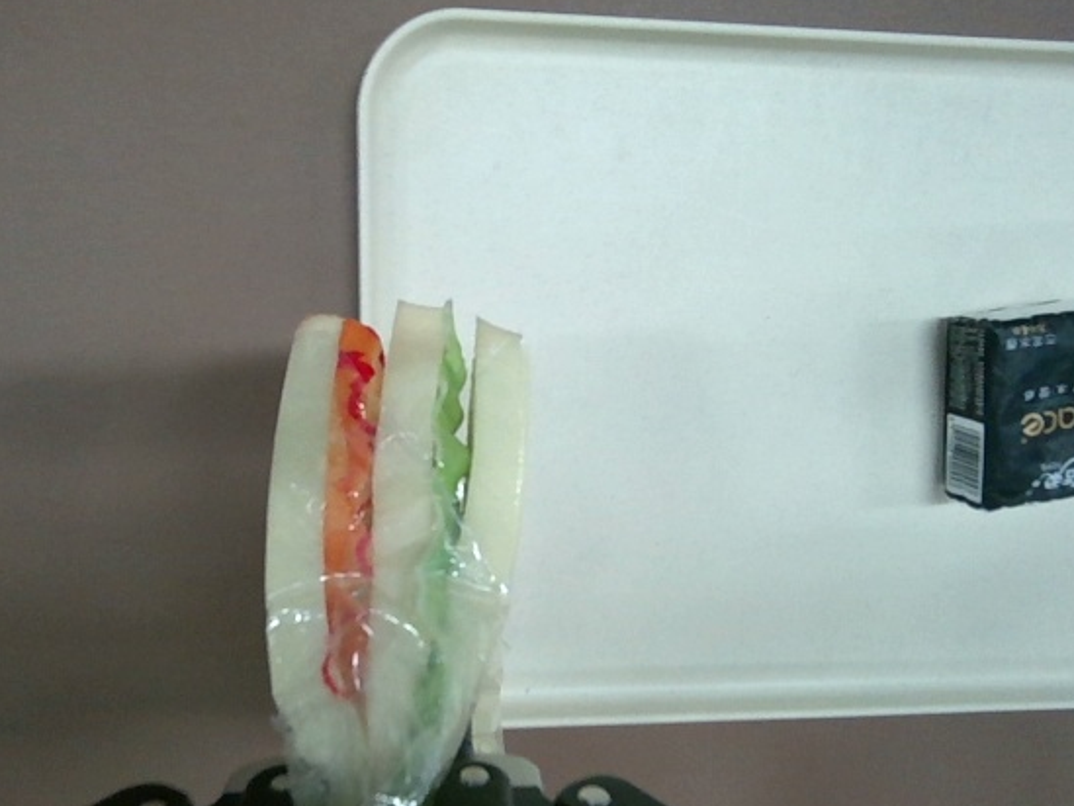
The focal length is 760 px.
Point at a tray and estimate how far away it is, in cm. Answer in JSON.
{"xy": [730, 225], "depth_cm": 28.2}
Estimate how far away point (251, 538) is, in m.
0.296
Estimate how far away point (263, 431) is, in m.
0.287
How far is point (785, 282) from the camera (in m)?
0.289
